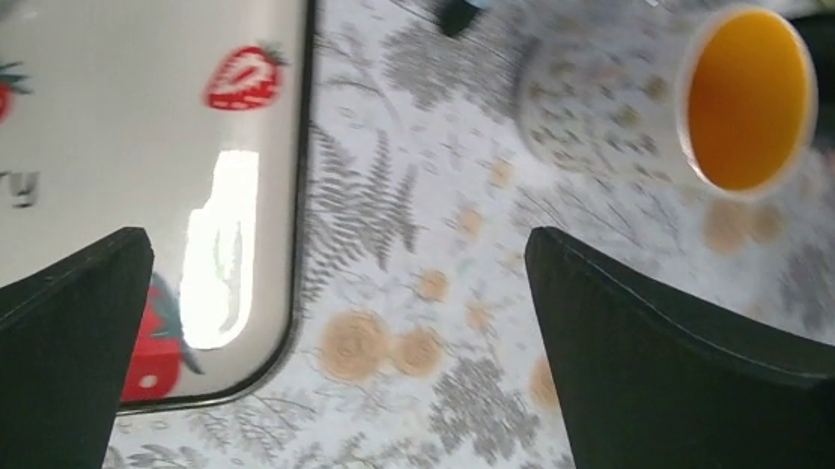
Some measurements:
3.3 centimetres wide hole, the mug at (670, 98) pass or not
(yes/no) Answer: no
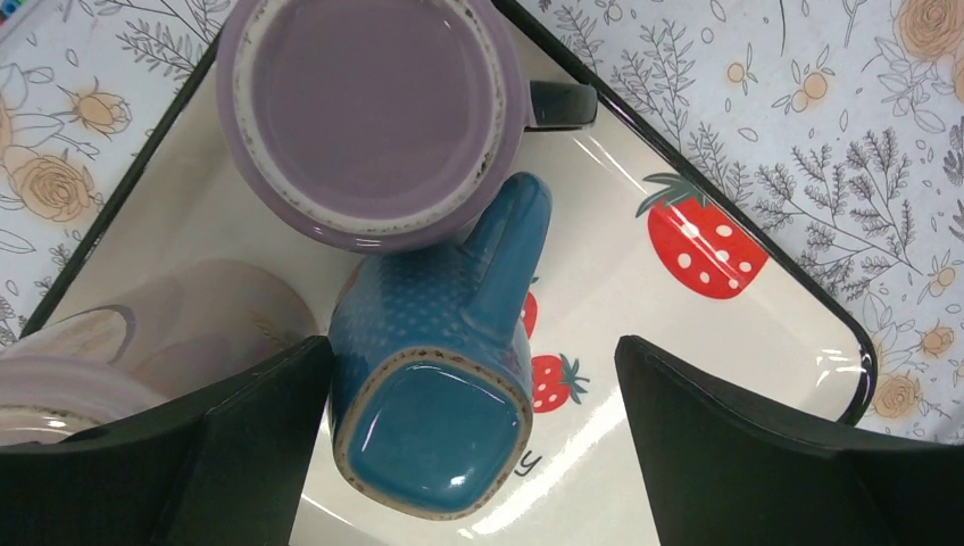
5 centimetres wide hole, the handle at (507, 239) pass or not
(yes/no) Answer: yes
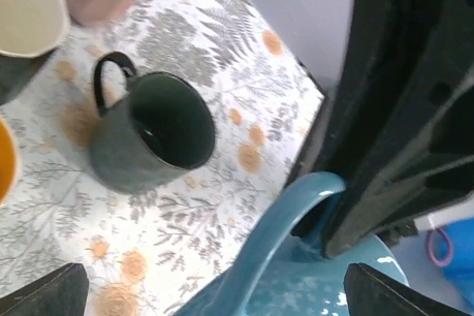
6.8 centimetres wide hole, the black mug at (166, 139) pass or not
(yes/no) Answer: no
